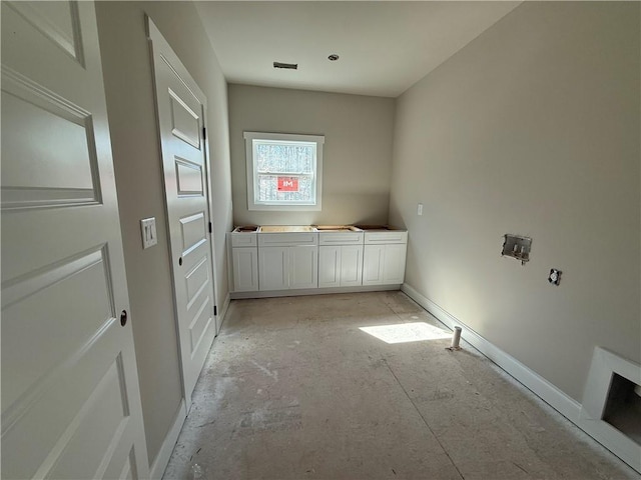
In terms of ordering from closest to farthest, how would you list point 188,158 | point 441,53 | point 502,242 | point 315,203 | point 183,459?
point 183,459 → point 188,158 → point 502,242 → point 441,53 → point 315,203

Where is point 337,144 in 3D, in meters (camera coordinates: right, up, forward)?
(0.23, 1.33, 3.61)

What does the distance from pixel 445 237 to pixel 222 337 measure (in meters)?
2.41

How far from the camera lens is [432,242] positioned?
9.61ft

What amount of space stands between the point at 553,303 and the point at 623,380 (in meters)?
0.47

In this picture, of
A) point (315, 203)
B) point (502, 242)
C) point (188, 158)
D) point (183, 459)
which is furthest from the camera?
point (315, 203)

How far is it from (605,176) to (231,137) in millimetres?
3446

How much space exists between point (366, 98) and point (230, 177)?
2129mm

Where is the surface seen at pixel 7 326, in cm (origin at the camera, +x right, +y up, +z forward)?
(-54, -15, 45)

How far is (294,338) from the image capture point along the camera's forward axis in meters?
2.41

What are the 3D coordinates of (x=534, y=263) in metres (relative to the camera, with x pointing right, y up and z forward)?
(1.48, -0.16, 1.80)

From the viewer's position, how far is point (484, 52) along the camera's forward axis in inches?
84.3

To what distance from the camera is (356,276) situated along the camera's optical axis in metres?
3.45

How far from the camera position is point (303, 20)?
2029mm

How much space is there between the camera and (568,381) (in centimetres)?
161

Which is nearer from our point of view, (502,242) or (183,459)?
(183,459)

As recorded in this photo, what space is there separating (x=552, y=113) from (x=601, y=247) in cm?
88

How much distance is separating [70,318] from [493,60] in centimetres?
292

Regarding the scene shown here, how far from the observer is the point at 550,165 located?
168 cm

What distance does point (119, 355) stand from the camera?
84 centimetres

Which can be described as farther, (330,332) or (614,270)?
(330,332)

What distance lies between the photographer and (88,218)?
2.24 ft
